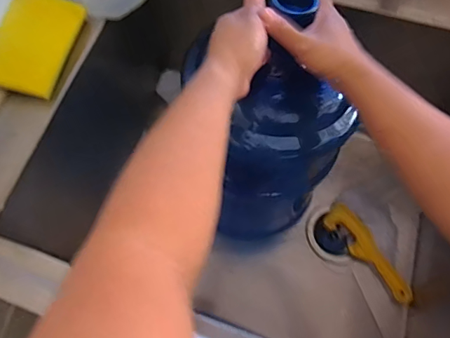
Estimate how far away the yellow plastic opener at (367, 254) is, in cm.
82.6
